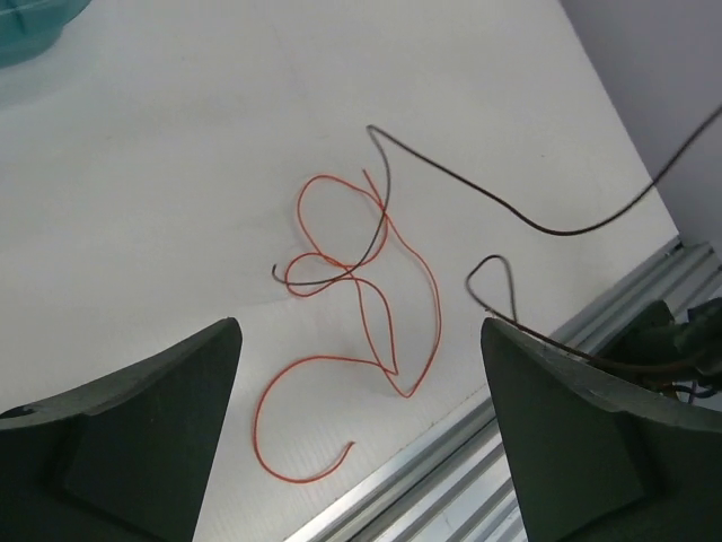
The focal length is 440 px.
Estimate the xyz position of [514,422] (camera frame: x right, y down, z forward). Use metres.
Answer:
(0.041, 0.039, 0.119)

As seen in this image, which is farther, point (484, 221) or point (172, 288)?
point (484, 221)

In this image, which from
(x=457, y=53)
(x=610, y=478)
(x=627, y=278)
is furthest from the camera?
(x=627, y=278)

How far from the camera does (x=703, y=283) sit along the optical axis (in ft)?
2.108

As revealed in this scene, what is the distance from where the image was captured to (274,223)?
1.158 ft

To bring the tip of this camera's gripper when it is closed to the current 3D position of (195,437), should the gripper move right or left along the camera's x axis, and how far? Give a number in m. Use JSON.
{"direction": "left", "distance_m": 0.041}

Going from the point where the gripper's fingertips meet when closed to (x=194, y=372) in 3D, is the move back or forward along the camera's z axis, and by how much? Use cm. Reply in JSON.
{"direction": "back", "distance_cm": 3.8}

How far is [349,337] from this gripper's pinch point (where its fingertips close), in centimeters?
21.1

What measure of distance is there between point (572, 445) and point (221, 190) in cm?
31.1

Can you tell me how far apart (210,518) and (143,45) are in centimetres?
34.7

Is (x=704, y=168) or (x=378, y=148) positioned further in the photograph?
(x=704, y=168)

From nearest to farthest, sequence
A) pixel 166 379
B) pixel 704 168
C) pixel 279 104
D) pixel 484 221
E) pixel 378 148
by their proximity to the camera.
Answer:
pixel 166 379
pixel 279 104
pixel 378 148
pixel 484 221
pixel 704 168

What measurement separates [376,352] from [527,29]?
51.3 centimetres

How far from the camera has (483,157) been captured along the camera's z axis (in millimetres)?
490

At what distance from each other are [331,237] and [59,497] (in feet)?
1.041

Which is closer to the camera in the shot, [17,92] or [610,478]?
[610,478]

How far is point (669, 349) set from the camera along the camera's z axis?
18.43 inches

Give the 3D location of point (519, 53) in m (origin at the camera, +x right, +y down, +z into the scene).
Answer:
(0.205, -0.295, 0.578)

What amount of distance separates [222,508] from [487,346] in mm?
229

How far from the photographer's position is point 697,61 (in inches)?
24.47

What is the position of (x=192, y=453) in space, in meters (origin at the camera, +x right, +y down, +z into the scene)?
(-0.043, 0.044, 0.110)

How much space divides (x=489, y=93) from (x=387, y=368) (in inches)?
14.13

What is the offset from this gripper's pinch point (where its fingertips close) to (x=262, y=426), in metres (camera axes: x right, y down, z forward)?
(-0.069, 0.086, 0.159)

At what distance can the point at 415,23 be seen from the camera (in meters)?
0.497

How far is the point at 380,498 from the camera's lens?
0.336 m

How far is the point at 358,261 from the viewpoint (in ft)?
1.246

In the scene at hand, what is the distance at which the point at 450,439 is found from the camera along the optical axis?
0.379 meters
